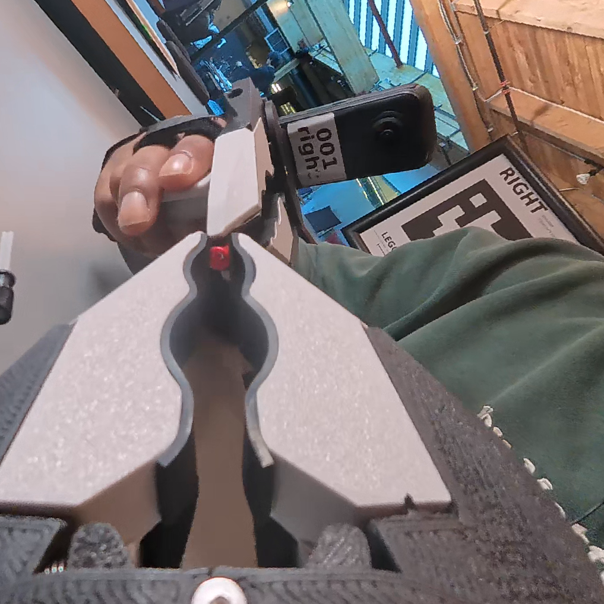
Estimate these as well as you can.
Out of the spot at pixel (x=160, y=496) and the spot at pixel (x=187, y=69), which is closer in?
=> The spot at pixel (x=160, y=496)
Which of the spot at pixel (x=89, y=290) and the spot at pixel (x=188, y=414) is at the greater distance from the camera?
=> The spot at pixel (x=89, y=290)
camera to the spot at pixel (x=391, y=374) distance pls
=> 0.089m
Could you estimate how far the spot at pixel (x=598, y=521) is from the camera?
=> 0.274m
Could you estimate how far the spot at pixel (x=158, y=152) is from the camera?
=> 0.222m
